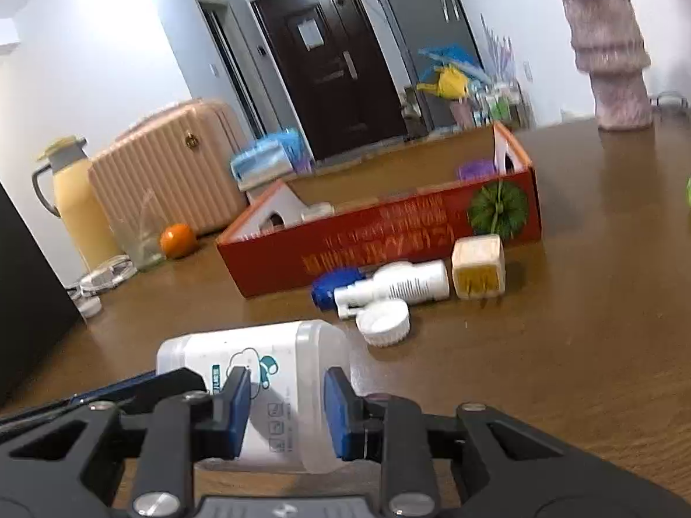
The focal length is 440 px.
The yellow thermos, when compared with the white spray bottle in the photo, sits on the left.
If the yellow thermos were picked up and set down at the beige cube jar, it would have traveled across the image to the right.
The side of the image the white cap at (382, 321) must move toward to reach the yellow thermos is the left.
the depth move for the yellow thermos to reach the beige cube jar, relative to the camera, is closer
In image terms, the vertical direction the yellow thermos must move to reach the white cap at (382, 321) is down.
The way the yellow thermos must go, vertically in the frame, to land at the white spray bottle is down.
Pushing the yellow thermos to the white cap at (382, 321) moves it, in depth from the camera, closer
